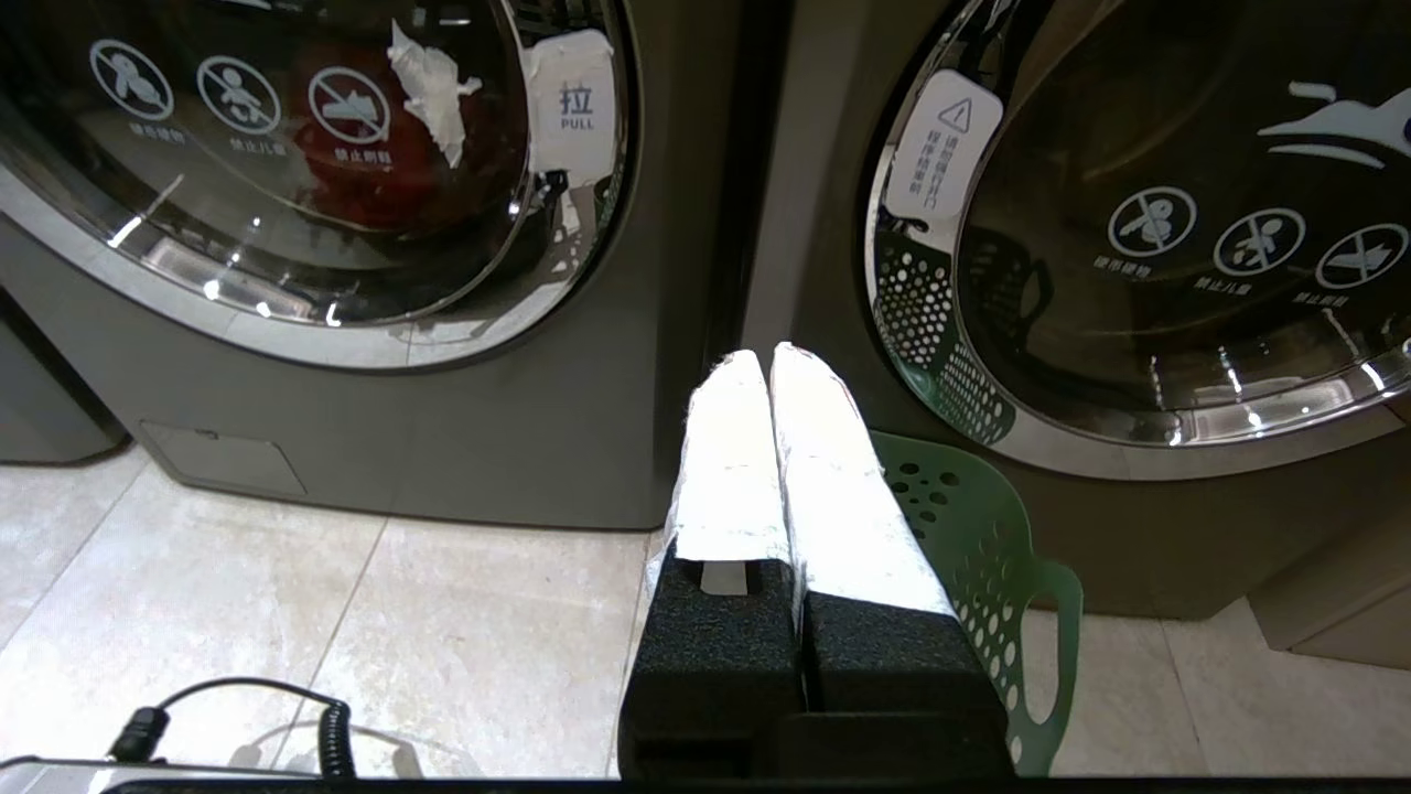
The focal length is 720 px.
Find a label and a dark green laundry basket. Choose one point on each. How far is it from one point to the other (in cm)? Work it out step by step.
Label: pixel (957, 111), depth ≈ 44.1 cm
Dark green laundry basket: pixel (957, 497), depth ≈ 69.5 cm
Difference in the image plane ≈ 28.9 cm
Depth difference = 69.5 - 44.1 = 25.4 cm
Distance = √(difference in the image plane² + depth difference²) = √(28.9² + 25.4²) = 38.5 cm
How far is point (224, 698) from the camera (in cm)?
76.4
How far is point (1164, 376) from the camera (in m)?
0.604
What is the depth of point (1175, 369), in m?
0.597
